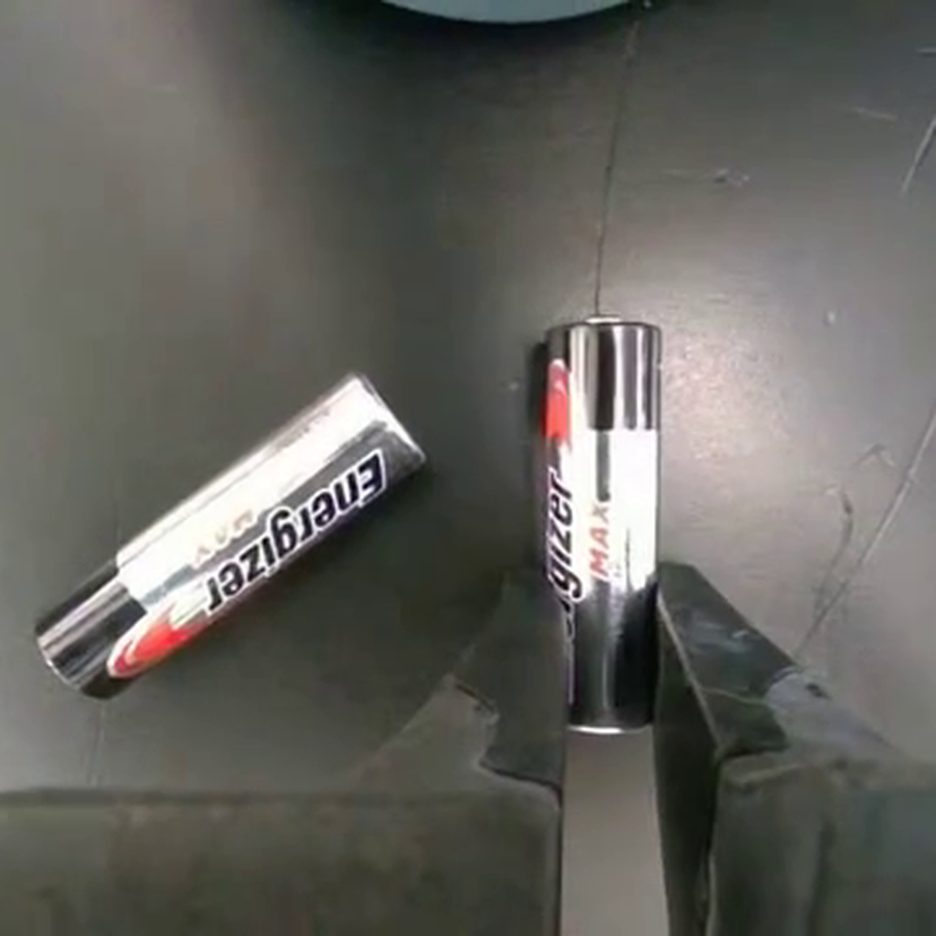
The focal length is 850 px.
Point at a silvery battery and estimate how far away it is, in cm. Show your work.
Location: (601, 523)
Endpoints: (590, 732), (600, 318)
Apparent size = √((600 − 590)² + (732 − 318)²) = 414 px
Real size ≈ 4.7 cm
Distance = focal length × real size / apparent size = 850 × 4.7 / 414 = 9.6 cm
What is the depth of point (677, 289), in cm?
10.7
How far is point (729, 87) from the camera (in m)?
0.106
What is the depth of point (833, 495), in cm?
10.9
